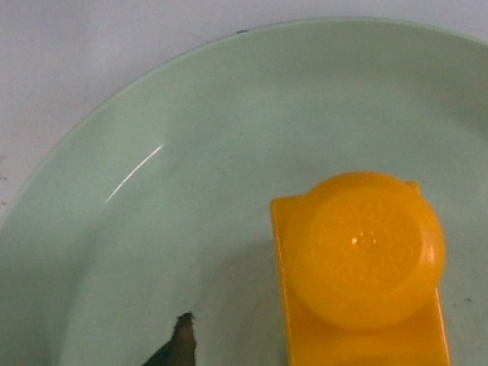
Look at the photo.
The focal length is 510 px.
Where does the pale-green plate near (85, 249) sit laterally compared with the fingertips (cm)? left: 6.6 centimeters
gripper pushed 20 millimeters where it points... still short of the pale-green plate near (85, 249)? yes
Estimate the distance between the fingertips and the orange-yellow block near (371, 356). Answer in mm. 13 millimeters
